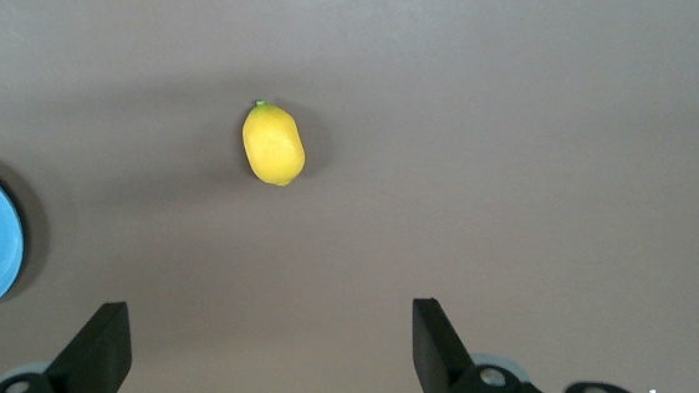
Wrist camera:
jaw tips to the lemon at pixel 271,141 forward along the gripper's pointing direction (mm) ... 328
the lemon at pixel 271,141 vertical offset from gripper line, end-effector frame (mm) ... 12 up
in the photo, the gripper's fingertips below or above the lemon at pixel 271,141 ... below
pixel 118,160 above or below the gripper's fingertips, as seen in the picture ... above
